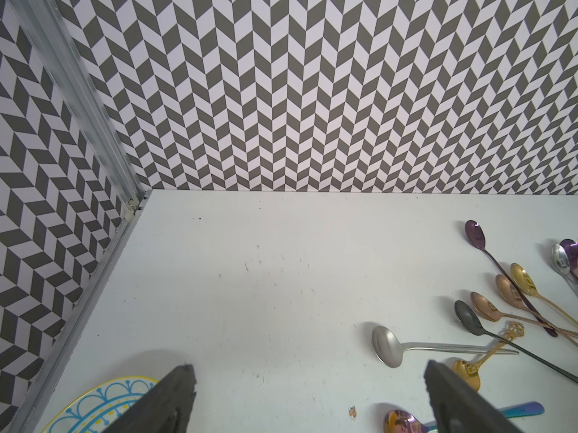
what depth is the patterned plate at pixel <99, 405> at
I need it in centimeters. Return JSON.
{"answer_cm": 25.6}
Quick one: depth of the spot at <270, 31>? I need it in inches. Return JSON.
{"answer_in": 14.4}
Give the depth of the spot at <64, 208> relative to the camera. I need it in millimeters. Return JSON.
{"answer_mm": 373}
